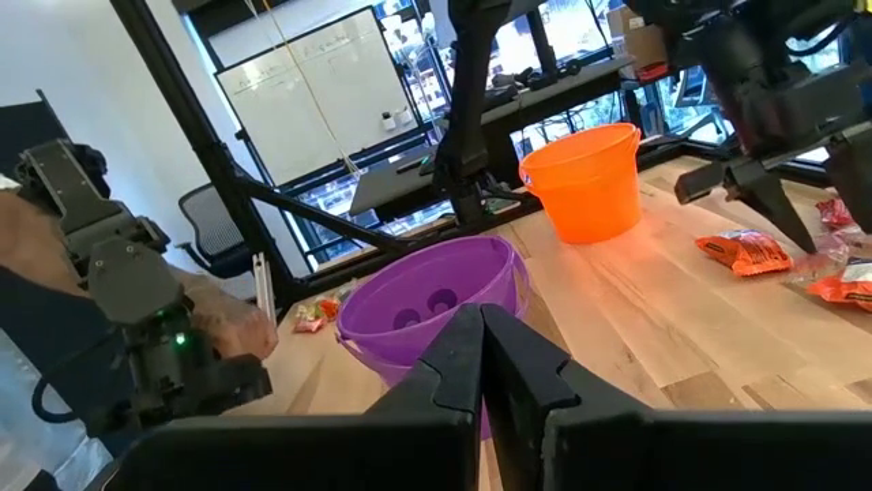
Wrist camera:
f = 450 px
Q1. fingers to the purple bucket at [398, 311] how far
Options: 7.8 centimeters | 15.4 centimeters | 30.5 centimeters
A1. 30.5 centimeters

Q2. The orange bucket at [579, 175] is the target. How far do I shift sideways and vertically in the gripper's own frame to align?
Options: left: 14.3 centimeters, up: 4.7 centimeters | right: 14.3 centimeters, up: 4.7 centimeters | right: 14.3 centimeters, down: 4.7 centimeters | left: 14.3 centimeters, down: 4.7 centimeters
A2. right: 14.3 centimeters, down: 4.7 centimeters

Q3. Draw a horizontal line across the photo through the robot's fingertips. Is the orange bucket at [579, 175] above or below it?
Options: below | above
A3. above

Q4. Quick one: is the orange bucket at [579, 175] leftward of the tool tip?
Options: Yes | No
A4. No

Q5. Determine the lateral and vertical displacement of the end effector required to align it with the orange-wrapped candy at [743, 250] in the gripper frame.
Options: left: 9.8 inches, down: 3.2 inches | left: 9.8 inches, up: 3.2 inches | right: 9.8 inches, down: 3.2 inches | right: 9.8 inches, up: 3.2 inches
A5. right: 9.8 inches, down: 3.2 inches

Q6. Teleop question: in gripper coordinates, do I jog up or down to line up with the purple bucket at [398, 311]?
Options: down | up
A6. down

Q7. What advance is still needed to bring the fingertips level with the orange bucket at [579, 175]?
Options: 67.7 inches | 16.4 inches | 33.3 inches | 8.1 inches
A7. 16.4 inches

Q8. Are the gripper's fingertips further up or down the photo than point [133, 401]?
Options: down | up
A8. up

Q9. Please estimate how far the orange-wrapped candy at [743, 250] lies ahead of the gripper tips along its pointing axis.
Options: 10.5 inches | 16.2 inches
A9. 10.5 inches

